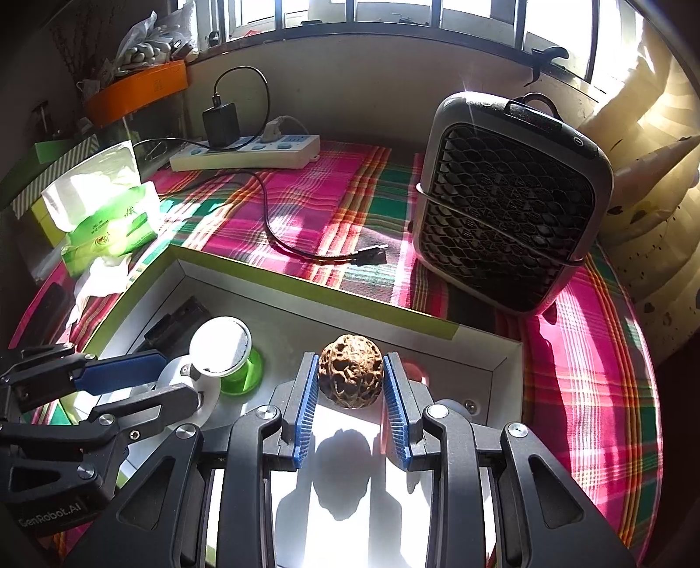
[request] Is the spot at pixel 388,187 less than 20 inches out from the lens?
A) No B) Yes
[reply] B
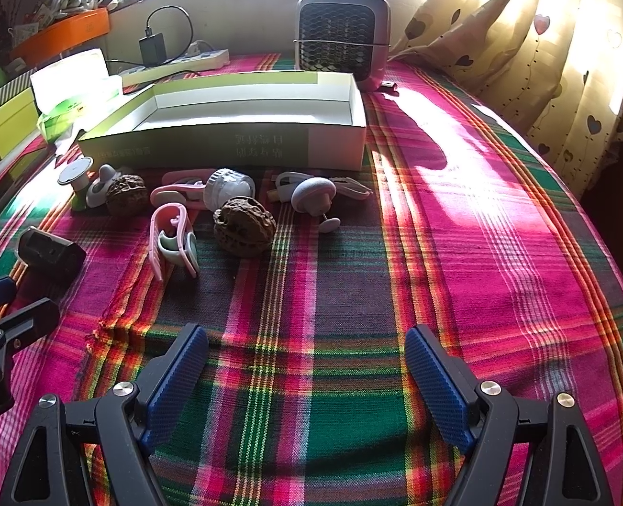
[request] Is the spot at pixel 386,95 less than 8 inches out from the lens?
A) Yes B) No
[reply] B
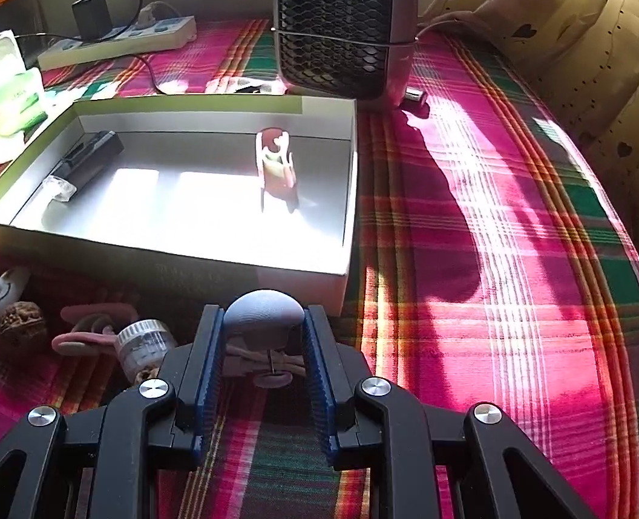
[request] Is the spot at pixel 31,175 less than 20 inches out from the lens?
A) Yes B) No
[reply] A
